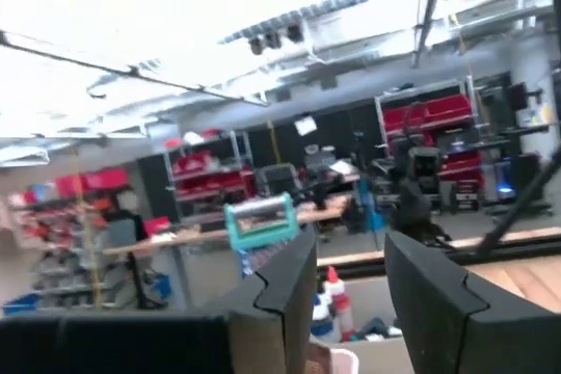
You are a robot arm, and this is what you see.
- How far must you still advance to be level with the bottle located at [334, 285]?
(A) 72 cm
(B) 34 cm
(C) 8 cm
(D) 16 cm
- B
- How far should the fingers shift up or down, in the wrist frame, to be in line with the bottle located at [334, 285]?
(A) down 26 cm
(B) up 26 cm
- A
